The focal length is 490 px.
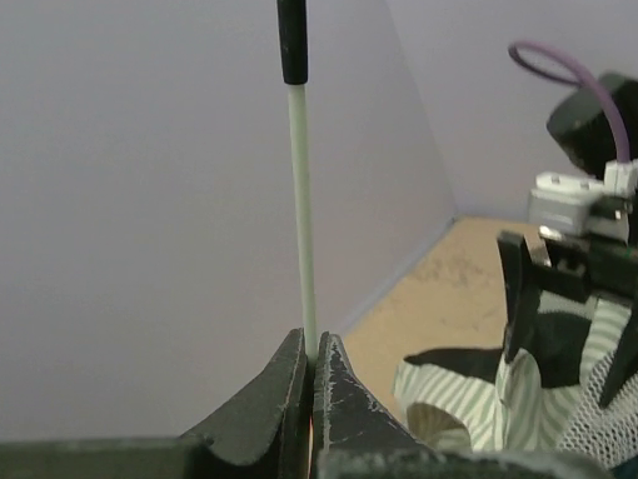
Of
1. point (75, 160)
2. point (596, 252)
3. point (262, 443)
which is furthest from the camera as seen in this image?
point (75, 160)

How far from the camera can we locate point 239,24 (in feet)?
2.799

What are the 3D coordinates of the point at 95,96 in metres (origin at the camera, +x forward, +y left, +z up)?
(0.733, 0.326, 0.208)

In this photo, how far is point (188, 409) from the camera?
88.0 cm

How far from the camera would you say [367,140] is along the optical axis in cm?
105.7

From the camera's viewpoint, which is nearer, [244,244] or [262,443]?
[262,443]

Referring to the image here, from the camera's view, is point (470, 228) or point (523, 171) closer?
point (523, 171)

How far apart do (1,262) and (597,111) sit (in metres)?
0.738

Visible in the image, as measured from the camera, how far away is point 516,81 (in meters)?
0.944

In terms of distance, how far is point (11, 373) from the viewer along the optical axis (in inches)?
28.03

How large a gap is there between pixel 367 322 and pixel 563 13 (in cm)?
67.9

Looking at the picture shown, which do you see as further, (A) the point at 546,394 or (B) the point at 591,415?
(A) the point at 546,394

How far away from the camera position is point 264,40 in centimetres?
88.4

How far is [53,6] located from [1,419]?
0.586m

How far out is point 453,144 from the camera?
1.160 metres

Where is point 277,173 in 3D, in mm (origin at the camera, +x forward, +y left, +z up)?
(934, 78, 125)

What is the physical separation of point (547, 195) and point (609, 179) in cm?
4.0

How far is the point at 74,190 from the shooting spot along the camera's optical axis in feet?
2.403

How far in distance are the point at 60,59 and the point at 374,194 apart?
63.8 centimetres

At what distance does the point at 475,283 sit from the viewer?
0.993 metres

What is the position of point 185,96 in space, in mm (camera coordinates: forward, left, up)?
(812, 217, 232)

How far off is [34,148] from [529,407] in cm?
70.6

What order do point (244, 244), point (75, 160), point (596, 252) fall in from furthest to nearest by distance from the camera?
point (244, 244) > point (75, 160) > point (596, 252)
